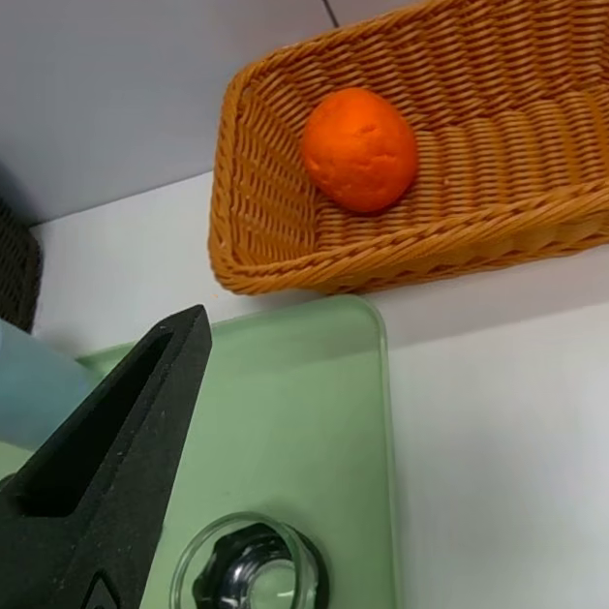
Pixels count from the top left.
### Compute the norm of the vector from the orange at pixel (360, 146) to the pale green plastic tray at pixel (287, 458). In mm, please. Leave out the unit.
199

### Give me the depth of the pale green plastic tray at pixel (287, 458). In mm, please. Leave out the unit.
401

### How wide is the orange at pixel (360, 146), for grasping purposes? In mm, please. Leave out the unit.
75

